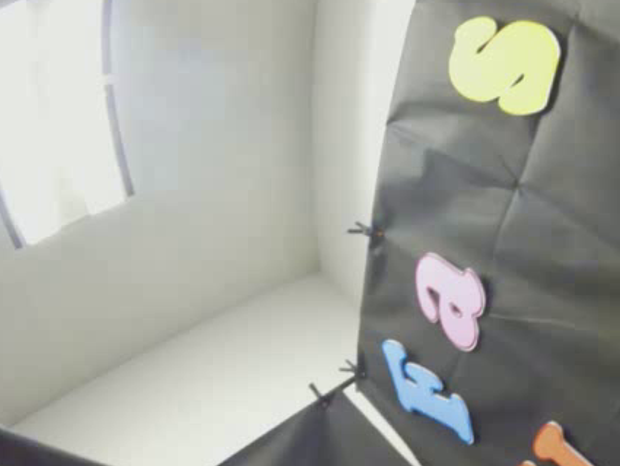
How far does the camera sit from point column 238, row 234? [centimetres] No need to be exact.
Roughly 259 centimetres.
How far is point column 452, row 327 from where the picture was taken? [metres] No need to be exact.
Roughly 1.01 metres.
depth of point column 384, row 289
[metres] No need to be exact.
Roughly 1.27 metres.
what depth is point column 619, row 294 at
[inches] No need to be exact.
Roughly 23 inches.
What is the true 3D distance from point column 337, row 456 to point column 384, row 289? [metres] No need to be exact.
Roughly 0.61 metres.
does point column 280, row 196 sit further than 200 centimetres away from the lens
Yes.
